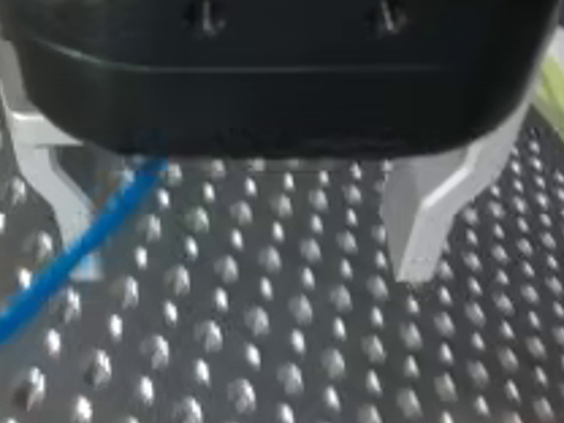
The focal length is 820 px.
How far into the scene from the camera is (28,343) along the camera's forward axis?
0.683 feet

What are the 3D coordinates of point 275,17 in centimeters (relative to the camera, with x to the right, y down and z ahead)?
(-0.1, -1.8, 7.8)

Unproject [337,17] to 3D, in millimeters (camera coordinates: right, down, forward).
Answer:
(5, -18, 78)

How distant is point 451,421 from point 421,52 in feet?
0.71

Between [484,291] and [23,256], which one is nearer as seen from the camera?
[23,256]

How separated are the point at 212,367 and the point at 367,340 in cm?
6.5

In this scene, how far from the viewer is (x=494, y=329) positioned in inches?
12.65

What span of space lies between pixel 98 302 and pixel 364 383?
0.09 metres

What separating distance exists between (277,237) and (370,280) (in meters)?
0.04

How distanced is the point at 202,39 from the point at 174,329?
169 millimetres

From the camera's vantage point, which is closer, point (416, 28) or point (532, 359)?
point (416, 28)

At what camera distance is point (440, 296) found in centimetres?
31.7

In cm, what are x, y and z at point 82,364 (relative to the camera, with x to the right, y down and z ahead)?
(-5.3, 4.1, 21.3)

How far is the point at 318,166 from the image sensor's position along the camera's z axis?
12.87 inches

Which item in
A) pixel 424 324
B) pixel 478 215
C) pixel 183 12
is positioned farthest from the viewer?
pixel 478 215

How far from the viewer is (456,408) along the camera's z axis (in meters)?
0.28

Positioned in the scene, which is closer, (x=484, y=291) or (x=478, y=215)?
(x=484, y=291)

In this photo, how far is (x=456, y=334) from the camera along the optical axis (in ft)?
1.01

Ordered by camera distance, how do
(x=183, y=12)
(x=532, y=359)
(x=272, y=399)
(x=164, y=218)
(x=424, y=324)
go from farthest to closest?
1. (x=532, y=359)
2. (x=424, y=324)
3. (x=164, y=218)
4. (x=272, y=399)
5. (x=183, y=12)

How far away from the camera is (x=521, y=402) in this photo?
0.30 m

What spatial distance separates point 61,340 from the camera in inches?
8.43

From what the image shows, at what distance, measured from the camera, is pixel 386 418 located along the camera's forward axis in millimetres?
262

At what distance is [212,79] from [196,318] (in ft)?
0.55
